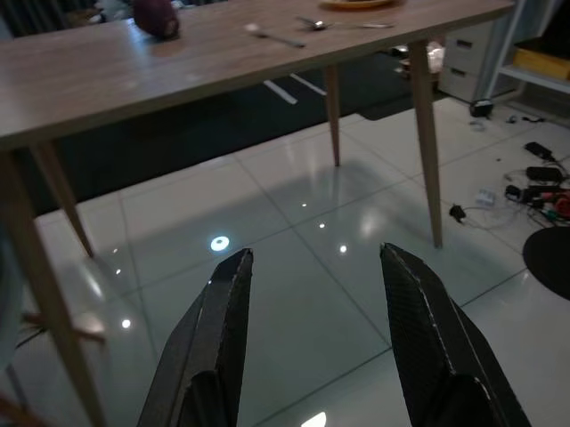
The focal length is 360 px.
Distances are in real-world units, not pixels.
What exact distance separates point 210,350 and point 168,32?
0.78 metres

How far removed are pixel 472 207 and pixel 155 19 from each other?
112.1cm

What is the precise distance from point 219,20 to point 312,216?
2.266 ft

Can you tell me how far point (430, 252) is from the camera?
112.3 centimetres

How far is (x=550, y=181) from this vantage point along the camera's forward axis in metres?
1.32

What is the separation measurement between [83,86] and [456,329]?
0.61m

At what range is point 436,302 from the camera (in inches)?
3.15

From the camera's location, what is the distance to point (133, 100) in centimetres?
47.4

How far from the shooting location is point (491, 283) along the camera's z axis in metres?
1.01

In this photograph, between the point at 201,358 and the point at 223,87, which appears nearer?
the point at 201,358

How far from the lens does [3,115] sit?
0.47 m

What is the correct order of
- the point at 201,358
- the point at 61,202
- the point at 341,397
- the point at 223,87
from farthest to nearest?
the point at 61,202 → the point at 341,397 → the point at 223,87 → the point at 201,358

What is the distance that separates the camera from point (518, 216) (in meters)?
1.21

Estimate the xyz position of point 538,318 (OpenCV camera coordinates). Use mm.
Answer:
(633, 270, 921)

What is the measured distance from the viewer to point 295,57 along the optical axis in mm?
551

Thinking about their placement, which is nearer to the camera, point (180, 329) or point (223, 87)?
point (180, 329)

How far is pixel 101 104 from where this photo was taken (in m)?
0.47

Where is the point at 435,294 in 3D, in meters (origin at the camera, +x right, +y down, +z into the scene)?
(0.034, 0.019, 0.083)

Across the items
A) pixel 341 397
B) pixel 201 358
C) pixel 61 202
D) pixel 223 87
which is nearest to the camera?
pixel 201 358

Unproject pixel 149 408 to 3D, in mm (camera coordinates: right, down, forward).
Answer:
(-25, 35, 63)

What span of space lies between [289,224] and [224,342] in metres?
1.20

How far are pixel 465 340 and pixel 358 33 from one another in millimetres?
651

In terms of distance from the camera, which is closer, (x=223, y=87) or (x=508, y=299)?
(x=223, y=87)
